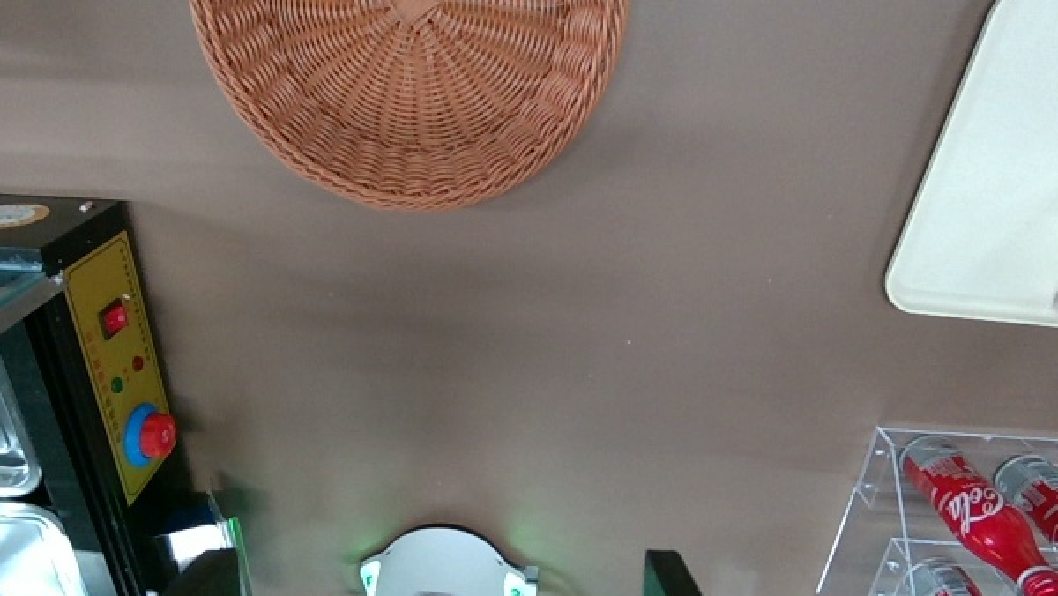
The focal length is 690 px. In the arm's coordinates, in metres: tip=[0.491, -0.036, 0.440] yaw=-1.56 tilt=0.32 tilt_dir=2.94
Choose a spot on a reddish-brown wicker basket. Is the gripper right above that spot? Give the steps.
Reddish-brown wicker basket: pixel (413, 53)
Spot straight below the gripper: (512, 172)
Error right in the picture ≈ -0.075 m
Error up in the picture ≈ 0.079 m
Picture right, in the arm's axes = (cos(yaw), sin(yaw)) = (cos(-1.56), sin(-1.56)) = (0.011, -1.000)
Picture up, in the arm's axes = (-sin(yaw), cos(yaw)) = (1.000, 0.011)
Move = error right · picture right + error up · picture up = -0.075 · (0.011, -1.000) + 0.079 · (1.000, 0.011) = (0.078, 0.076) m
Target = tip + move = (0.491, -0.036) + (0.078, 0.076) = (0.569, 0.040) m
Length of the move = √(0.078² + 0.076²) = 0.109 m
Lined up (within 0.02 m)? 0.109 ≥ 0.02, so no
